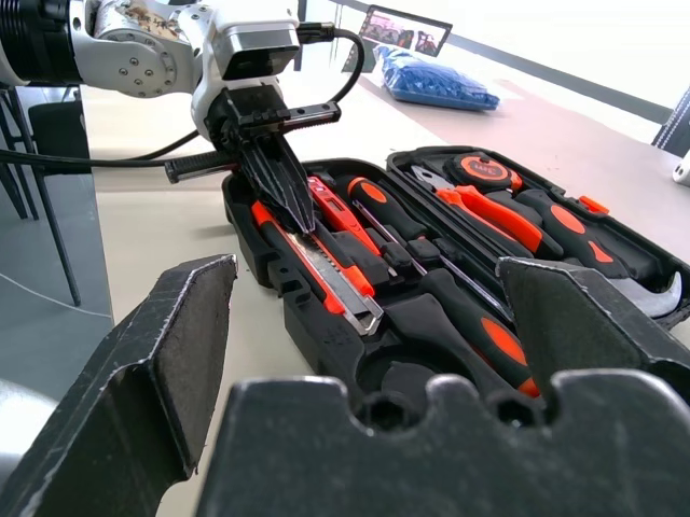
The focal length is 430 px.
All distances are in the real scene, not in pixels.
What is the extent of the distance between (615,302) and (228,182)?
0.272 metres

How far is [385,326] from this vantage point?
23.1cm

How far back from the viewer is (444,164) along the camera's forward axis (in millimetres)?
422

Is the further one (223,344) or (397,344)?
(397,344)

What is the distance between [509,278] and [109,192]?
0.321 m

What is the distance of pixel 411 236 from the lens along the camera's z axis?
0.997 feet

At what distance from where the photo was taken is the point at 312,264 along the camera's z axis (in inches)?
9.93

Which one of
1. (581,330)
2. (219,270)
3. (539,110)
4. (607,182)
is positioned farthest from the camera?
(539,110)

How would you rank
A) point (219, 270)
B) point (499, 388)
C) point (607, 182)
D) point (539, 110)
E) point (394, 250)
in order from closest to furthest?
point (219, 270), point (499, 388), point (394, 250), point (607, 182), point (539, 110)

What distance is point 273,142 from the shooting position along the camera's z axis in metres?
0.287

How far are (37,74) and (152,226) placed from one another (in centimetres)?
13.2

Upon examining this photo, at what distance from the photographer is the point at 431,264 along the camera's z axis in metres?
0.284

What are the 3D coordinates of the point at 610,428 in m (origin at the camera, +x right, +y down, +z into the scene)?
(0.029, 0.019, 0.045)

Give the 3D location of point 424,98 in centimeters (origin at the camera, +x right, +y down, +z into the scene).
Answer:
(12.3, -23.1, 62.0)

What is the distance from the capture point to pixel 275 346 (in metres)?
0.232

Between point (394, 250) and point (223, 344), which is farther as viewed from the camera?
point (394, 250)

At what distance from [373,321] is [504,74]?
92.1 cm

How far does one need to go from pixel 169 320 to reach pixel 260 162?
0.228 metres

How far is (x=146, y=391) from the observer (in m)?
0.059

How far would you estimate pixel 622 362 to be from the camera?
62mm

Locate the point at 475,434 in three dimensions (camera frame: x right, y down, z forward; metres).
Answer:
(0.015, 0.019, 0.045)

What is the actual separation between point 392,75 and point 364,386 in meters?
0.532

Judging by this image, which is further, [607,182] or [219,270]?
[607,182]
